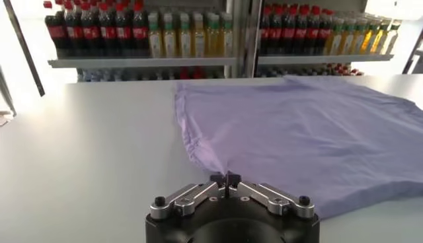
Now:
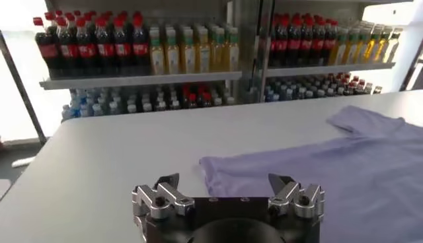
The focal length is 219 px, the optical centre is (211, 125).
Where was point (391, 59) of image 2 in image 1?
[390, 51]
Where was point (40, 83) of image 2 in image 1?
[48, 61]
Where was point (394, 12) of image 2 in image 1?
[395, 3]
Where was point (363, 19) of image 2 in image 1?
[365, 11]
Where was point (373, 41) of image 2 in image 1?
[370, 32]
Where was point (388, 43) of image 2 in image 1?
[387, 35]
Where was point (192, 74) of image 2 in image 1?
[188, 58]
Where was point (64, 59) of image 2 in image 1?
[70, 40]
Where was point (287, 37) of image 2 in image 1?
[281, 26]
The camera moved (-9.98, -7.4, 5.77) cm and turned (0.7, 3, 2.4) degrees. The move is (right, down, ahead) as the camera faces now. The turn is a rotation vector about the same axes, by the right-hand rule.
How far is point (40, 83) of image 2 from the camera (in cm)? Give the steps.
In image 1: (48, 61)
Lens distortion: small
Corrected for the turn = (48, 61) rotated by (-0.7, -3, -2.4) degrees = (27, 69)
Disparity in y = 69 - 83 = -14 px
Pixels from centre = 69 - 125 = -56 px
Depth = (focal length · move down - pixels from centre · move ahead) / disparity = (219 · (-7.4) - (-56) · 5.77) / (-14) = (-1620.6 - (-323.12)) / (-14) = -1297.48 / (-14) = 92.7 cm
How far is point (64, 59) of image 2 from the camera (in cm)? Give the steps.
In image 1: (70, 40)
Lens distortion: small
Corrected for the turn = (70, 40) rotated by (-0.7, -3, -2.4) degrees = (50, 46)
Disparity in x = 50 - 64 = -14 px
Pixels from centre = 50 - 211 = -161 px
Depth = (focal length · move right - pixels from centre · move ahead) / disparity = (219 · (-9.98) - (-161) · 5.77) / (-14) = (-2185.62 - (-928.97)) / (-14) = -1256.65 / (-14) = 89.8 cm
